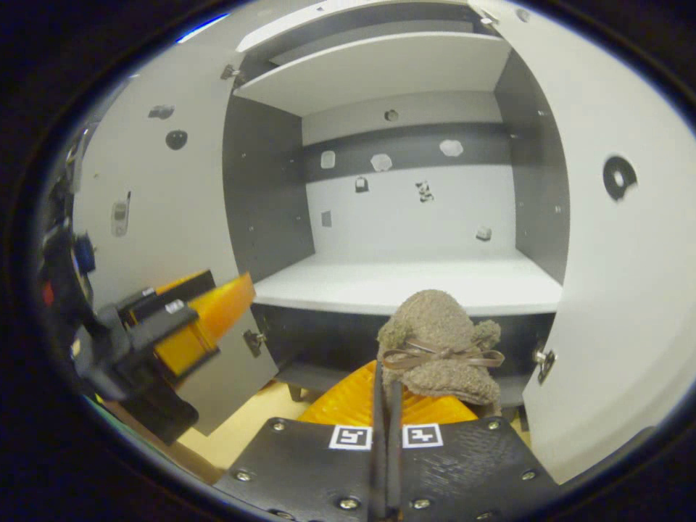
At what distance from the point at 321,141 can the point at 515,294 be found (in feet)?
1.843

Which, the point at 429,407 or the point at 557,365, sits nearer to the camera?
the point at 429,407

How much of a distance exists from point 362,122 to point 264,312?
51.8 cm

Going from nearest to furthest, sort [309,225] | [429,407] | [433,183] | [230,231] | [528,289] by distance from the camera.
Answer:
[429,407] → [528,289] → [230,231] → [433,183] → [309,225]

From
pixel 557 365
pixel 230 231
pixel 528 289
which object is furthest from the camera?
pixel 230 231

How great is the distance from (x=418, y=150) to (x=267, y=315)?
1.640 feet

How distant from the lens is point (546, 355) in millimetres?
185

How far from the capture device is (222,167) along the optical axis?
1.065 feet

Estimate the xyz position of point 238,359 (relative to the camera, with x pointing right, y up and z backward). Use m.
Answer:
(-0.195, -0.187, -0.335)

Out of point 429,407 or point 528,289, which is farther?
point 528,289

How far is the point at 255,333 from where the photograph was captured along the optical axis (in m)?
0.380

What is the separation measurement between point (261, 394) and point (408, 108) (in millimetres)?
879

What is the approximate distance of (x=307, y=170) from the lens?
0.557m

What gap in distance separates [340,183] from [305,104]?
0.850 ft

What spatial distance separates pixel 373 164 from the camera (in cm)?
49.1

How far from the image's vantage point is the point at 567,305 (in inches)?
6.26

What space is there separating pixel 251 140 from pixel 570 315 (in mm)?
592

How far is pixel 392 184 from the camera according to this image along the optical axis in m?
0.490

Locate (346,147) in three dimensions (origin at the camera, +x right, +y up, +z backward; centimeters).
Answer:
(-1.5, 30.9, -50.1)

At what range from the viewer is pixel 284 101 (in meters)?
0.407

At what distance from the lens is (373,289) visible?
325mm

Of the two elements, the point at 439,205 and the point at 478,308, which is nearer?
the point at 478,308

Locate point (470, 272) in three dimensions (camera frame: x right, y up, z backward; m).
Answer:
(0.198, -0.020, -0.340)
